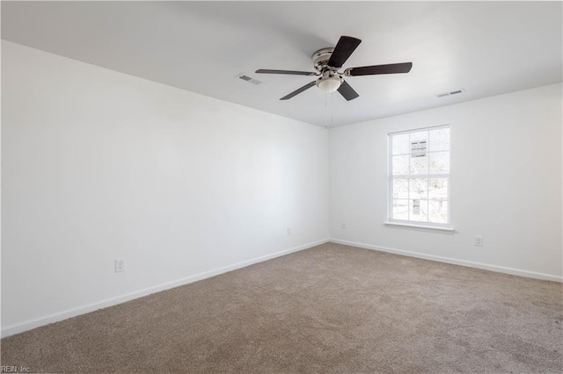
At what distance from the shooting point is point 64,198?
237cm

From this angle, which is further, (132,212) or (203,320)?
(132,212)

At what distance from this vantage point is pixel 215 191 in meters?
3.50

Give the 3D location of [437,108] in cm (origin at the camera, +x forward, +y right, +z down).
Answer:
(399, 238, -120)

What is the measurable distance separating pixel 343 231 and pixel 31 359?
14.6 feet

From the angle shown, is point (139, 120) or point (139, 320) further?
point (139, 120)

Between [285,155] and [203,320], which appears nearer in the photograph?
[203,320]

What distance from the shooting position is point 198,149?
10.9 ft

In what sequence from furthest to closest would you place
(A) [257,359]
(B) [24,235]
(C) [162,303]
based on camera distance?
1. (C) [162,303]
2. (B) [24,235]
3. (A) [257,359]

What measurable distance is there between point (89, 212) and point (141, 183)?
0.54 m

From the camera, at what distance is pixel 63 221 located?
236 cm

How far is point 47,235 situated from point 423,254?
473 centimetres

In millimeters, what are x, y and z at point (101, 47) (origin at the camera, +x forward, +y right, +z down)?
(2227, -1531, -1186)

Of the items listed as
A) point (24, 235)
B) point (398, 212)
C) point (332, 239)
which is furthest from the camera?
point (332, 239)

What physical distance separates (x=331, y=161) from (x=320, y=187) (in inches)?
22.9

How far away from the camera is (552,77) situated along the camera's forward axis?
293 cm

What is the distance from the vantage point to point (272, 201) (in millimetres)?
4266

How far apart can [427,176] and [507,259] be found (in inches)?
58.3

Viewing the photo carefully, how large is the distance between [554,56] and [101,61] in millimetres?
4238

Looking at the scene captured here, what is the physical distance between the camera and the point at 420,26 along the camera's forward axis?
6.40 feet

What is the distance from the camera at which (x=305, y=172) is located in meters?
4.90

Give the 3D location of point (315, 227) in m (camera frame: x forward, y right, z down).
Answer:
(5.09, 0.66, 0.80)

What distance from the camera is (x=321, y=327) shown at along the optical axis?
7.13 feet
